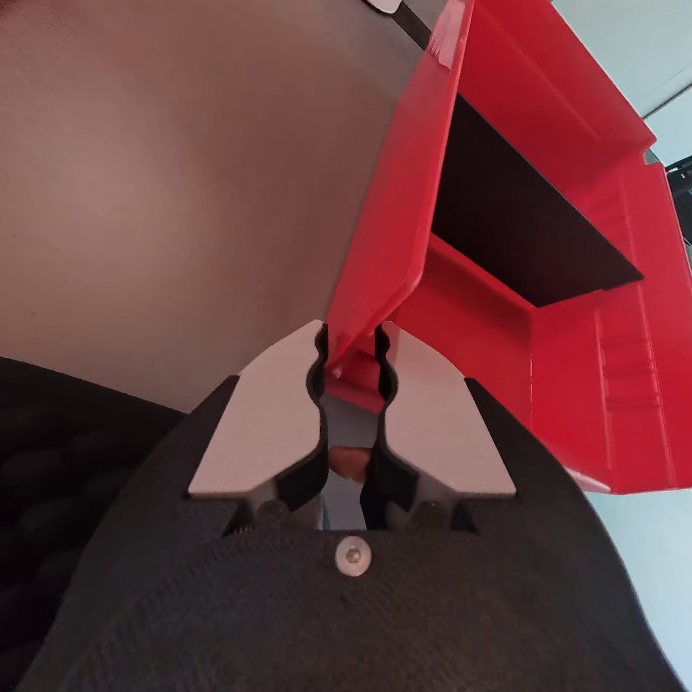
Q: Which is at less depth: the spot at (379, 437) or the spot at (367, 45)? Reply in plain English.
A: It looks like the spot at (379, 437) is nearer.
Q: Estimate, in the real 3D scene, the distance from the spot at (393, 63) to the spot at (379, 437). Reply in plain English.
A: Roughly 14.2 inches.
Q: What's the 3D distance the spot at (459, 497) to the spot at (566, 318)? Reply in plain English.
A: Best guess: 9.6 inches.
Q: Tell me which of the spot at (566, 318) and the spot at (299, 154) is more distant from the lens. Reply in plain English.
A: The spot at (566, 318).
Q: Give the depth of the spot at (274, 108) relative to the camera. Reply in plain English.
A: About 8.0 inches from the camera.
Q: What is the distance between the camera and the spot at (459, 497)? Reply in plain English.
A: It's about 2.5 inches away.
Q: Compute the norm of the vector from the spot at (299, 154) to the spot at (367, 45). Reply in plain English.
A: Best guess: 6.6 inches.
